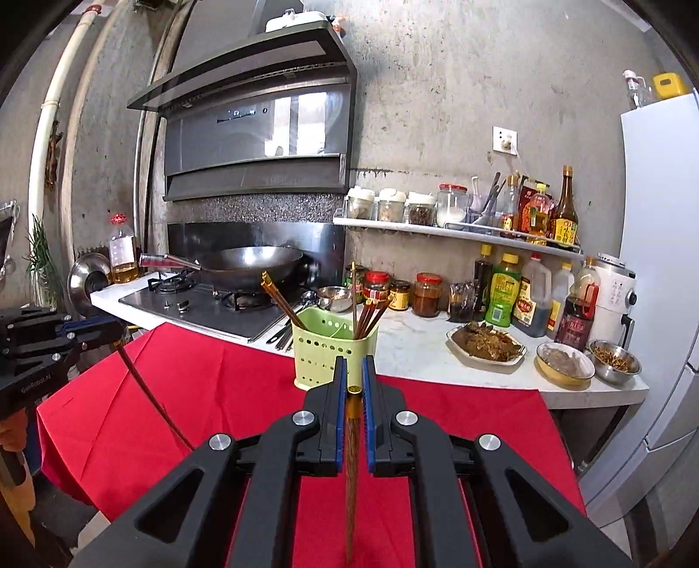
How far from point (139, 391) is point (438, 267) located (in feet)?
3.00

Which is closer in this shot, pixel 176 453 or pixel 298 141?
pixel 176 453

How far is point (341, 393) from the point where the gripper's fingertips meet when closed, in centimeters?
3.4

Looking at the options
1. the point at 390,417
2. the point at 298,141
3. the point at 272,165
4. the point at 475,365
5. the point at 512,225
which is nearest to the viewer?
the point at 390,417

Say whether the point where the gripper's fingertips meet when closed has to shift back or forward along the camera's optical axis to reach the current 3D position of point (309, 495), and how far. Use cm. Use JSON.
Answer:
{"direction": "forward", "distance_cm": 14.6}

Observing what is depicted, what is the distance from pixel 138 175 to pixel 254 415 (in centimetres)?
137.1

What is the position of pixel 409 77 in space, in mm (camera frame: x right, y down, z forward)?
(194, -754, 675)

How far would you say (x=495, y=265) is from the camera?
79.8 centimetres

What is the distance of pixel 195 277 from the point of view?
0.99 metres

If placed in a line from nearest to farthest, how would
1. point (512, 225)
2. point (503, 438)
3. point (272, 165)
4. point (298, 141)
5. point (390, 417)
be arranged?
point (390, 417) → point (503, 438) → point (512, 225) → point (298, 141) → point (272, 165)

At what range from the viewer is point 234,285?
2.348 ft

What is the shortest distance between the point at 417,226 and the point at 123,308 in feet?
3.52

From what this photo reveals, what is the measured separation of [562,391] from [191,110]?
161.7 centimetres

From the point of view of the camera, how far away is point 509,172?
71.0cm

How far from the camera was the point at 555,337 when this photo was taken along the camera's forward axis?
70.1 cm

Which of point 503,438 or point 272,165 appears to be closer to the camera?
point 503,438

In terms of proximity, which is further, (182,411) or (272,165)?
(272,165)

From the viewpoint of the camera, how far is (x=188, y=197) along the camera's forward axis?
963mm

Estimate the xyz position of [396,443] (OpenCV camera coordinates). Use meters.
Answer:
(0.013, 0.043, 0.071)

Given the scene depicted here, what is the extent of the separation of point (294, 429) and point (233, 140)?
1.09 metres

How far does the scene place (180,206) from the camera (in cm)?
105.0

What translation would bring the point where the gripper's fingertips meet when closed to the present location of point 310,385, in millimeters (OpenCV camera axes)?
(-80, 125, 353)

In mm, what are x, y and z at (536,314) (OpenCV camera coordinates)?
(584, 51, 715)

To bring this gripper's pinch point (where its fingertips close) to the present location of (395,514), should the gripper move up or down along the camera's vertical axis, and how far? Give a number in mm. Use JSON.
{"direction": "down", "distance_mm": 231}

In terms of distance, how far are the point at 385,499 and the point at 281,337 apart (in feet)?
1.58

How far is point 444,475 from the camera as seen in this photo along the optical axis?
5.4cm

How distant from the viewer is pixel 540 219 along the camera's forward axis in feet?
2.13
